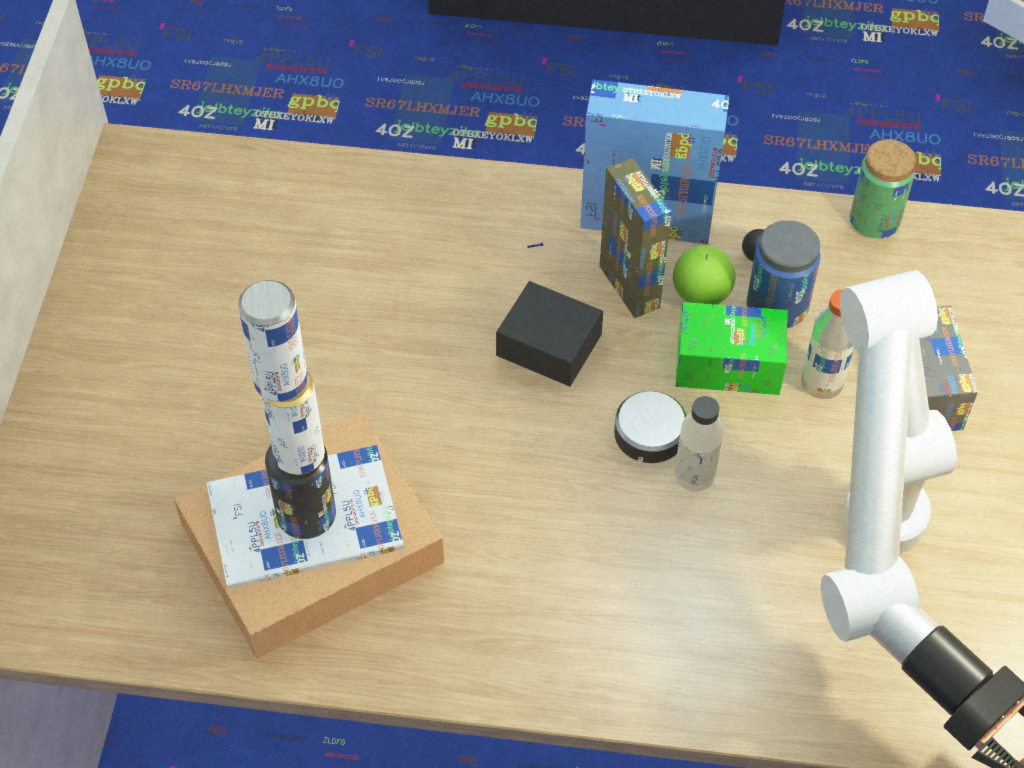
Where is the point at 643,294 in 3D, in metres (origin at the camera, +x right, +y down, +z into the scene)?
(0.161, -0.110, 2.182)

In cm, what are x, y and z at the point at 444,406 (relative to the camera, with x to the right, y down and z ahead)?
(-8.1, 2.7, 214.1)

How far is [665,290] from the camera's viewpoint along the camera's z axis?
2242mm

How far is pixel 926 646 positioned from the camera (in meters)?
1.798

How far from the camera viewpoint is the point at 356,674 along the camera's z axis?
194.2 centimetres

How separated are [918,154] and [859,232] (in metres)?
1.183

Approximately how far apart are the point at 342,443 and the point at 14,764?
673 millimetres

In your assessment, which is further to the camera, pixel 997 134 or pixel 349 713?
pixel 997 134

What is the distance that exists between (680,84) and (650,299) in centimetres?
139.6

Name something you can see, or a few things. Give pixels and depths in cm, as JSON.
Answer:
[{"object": "can", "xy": [649, 426], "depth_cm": 208.4}]

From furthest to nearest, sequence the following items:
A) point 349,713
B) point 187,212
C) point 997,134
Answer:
point 997,134
point 187,212
point 349,713

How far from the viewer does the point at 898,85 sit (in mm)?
3498

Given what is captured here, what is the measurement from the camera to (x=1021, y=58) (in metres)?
3.540

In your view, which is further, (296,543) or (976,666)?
(296,543)

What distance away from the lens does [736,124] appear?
3438mm

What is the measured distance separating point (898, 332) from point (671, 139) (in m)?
0.420

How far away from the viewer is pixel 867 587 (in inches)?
71.70

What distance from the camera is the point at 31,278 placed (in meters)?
2.180
